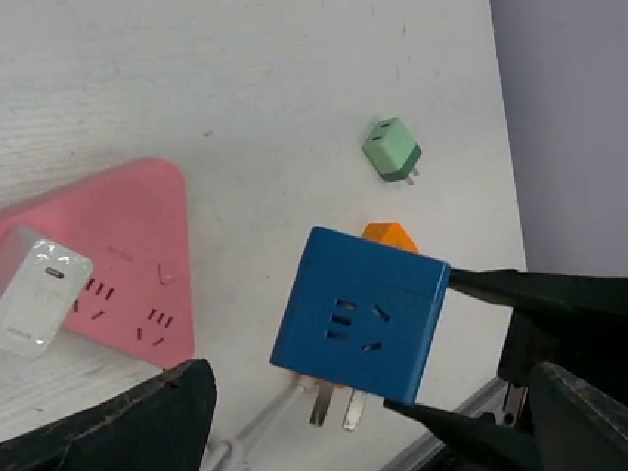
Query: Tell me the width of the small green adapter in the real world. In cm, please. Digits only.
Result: 4.6
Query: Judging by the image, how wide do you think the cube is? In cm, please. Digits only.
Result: 5.9
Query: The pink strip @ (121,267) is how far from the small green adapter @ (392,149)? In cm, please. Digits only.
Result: 27.3
